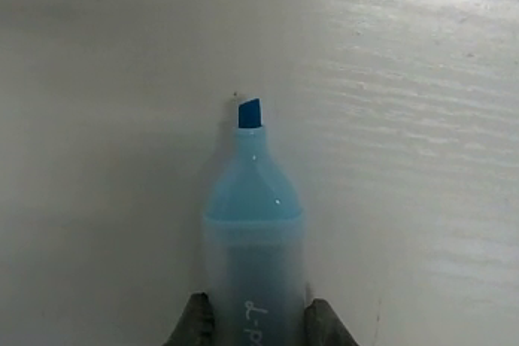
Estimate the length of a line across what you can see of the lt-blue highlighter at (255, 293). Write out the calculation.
Physical size ≈ 2.3 cm
Endpoints: (209, 295), (304, 292)
Size in the image = √((304 - 209)² + (295 - 292)²) = 95 px
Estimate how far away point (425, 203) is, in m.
0.141
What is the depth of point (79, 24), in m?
0.126
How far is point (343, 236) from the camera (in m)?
0.144
